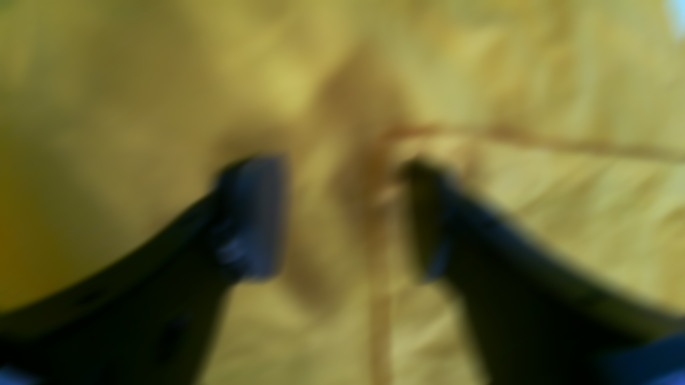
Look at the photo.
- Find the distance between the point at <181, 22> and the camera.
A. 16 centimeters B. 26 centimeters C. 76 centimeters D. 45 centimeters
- A
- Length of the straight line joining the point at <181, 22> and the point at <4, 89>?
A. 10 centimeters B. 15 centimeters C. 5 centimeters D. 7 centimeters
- A
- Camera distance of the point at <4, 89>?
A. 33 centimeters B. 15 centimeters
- B
